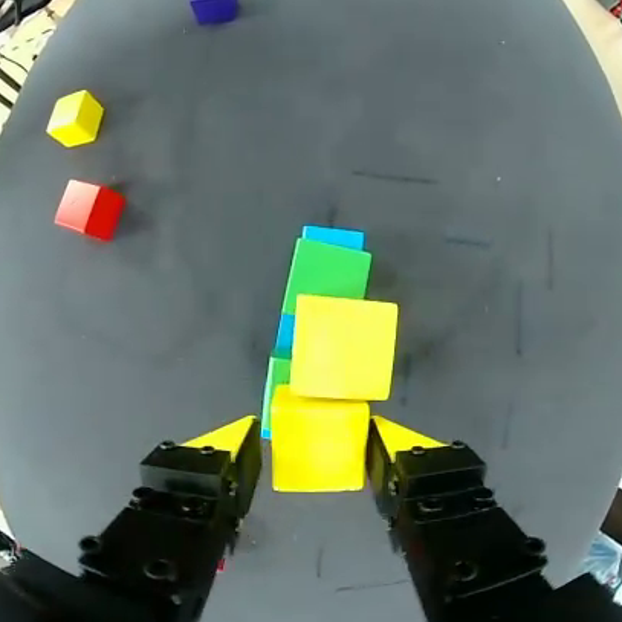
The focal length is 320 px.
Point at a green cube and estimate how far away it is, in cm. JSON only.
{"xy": [326, 269], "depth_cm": 12.2}
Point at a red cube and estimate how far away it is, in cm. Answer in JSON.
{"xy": [89, 211], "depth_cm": 14.2}
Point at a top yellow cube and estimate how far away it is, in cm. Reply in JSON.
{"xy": [78, 123], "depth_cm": 14.4}
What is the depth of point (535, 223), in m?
0.189
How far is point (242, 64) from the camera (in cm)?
17.6
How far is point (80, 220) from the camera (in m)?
0.141
